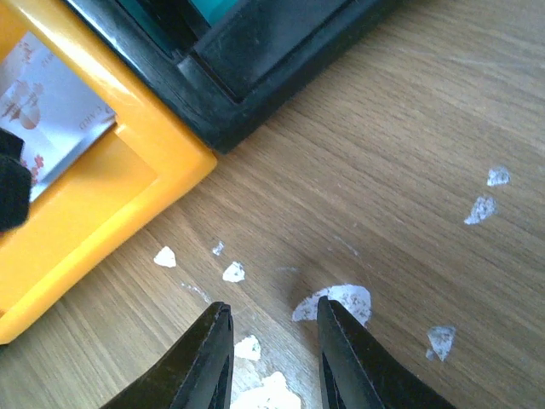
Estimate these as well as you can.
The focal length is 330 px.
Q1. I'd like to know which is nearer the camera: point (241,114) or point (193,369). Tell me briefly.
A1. Point (193,369), I think.

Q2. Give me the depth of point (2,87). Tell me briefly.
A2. About 177 mm from the camera.

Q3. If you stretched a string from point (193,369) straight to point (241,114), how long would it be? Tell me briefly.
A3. approx 65 mm

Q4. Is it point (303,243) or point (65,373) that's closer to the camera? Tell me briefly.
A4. Going with point (303,243).

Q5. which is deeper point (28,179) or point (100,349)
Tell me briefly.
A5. Farther: point (100,349)

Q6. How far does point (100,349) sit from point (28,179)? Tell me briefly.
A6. 100 mm or so.

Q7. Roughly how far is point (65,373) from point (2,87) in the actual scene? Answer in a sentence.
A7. That's roughly 152 mm.

